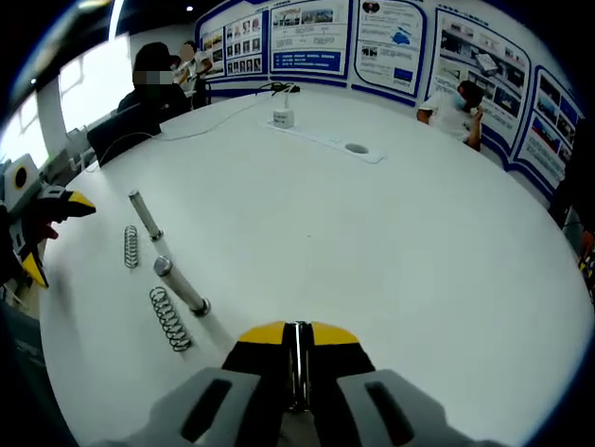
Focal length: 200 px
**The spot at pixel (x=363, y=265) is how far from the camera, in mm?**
It's roughly 157 mm from the lens.

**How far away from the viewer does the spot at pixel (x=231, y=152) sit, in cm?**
The camera is 30.1 cm from the spot at pixel (x=231, y=152).

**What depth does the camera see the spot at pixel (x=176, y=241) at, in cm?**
That's 17.0 cm.

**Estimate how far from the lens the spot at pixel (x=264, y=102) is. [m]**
I'd say 0.615 m.

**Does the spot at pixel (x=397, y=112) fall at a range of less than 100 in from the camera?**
Yes.

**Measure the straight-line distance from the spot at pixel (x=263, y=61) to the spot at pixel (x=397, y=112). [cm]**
Roughly 202.1 cm in a straight line.

